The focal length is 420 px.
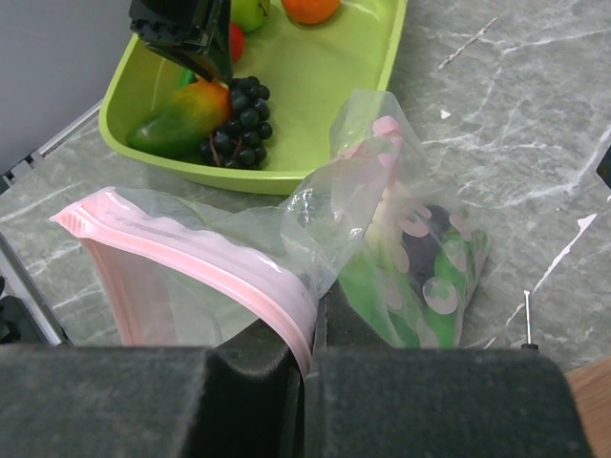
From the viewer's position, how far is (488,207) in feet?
1.280

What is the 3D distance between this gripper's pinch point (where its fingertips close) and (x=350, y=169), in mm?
52

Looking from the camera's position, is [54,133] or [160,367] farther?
[54,133]

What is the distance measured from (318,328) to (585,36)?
534 millimetres

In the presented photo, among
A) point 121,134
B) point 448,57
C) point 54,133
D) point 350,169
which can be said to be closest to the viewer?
point 350,169

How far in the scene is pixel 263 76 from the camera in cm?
50.2

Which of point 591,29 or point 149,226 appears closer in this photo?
point 149,226

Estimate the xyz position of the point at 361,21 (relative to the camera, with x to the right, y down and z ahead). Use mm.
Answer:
(70, -259, 510)

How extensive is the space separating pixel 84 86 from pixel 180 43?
10.35 inches

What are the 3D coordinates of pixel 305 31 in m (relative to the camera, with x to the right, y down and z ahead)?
(0.001, -0.250, 0.520)

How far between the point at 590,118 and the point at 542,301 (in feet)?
0.681

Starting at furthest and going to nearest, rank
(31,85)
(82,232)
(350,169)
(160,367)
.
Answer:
(31,85)
(350,169)
(82,232)
(160,367)

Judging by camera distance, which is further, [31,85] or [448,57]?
[31,85]

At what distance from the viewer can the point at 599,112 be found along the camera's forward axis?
0.407 meters

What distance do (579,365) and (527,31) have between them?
0.375m

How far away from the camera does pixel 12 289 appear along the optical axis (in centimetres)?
44.9

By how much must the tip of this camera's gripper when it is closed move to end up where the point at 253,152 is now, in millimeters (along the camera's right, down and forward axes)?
(-58, -97, 284)

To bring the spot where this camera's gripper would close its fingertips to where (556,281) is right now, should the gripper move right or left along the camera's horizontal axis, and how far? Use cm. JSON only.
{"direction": "right", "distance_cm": 21.7}

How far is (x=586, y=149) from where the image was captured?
0.393m

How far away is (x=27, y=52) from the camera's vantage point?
49.4 cm

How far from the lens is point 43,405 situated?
0.032 meters

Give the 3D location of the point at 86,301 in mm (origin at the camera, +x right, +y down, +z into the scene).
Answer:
(-220, 74, 433)

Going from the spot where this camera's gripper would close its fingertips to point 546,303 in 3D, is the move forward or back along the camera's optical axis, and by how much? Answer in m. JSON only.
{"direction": "forward", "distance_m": 0.196}

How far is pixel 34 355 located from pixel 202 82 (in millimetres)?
452

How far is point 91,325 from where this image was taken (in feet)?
1.379

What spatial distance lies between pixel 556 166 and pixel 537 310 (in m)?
0.149

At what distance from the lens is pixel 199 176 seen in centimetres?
38.5
